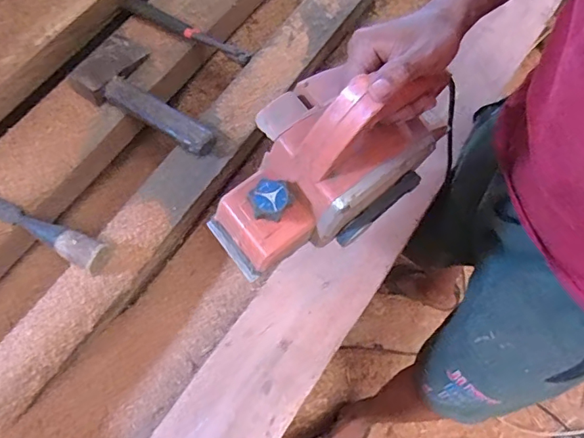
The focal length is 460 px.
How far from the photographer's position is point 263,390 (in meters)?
0.591

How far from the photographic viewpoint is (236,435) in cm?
57.6

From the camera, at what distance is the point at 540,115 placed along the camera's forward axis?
0.371 meters

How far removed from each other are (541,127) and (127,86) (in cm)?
53.5

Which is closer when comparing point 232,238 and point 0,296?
point 232,238

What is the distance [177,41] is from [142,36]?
0.054 metres

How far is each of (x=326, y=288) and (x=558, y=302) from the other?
0.266m

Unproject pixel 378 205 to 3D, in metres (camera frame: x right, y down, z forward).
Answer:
(0.080, -0.014, 0.437)

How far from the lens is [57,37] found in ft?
2.028

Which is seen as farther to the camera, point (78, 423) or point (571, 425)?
point (571, 425)

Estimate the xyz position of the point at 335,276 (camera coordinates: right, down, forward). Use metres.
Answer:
(0.057, 0.074, 0.636)

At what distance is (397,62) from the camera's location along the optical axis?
334 mm

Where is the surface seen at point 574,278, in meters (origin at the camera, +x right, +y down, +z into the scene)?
(0.297, 0.060, 0.513)

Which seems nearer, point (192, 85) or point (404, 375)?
point (192, 85)

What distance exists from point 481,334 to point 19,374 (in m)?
0.570

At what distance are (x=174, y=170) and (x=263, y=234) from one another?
27.1 cm

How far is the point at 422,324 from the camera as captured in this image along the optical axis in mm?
1344

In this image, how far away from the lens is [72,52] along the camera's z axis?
0.675 metres

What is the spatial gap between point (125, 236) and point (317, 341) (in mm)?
279

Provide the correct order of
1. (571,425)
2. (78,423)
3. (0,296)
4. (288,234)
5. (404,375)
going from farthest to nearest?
1. (571,425)
2. (404,375)
3. (0,296)
4. (78,423)
5. (288,234)

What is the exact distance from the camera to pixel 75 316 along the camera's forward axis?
56.2 centimetres

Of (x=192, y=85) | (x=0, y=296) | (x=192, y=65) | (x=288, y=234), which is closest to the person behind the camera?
(x=288, y=234)

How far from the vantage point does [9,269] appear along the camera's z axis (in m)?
0.672
